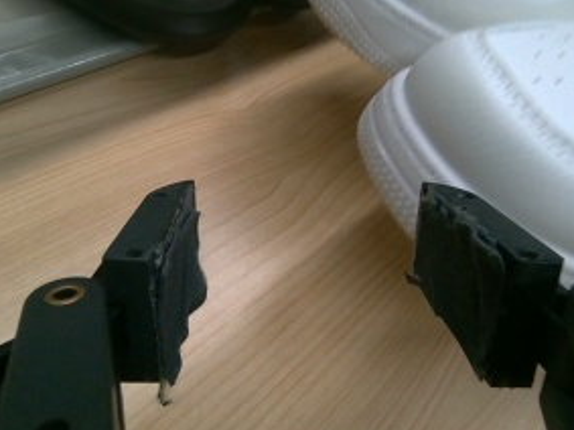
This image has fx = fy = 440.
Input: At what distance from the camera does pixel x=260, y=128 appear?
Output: It's 243 mm away.
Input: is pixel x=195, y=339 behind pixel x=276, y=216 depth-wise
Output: no
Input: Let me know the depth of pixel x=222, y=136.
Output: 231 mm, roughly.
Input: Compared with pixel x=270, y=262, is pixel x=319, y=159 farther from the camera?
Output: yes
